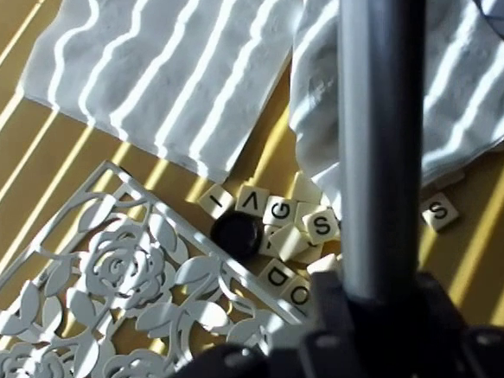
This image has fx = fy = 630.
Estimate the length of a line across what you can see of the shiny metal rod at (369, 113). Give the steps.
Actual size ≈ 1.7 cm
Edge pixels: (340, 113), (422, 113)
Apparent size = 422 - 340 = 82 px
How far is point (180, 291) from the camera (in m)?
0.356
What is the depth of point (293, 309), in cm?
34.5
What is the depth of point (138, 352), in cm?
34.8
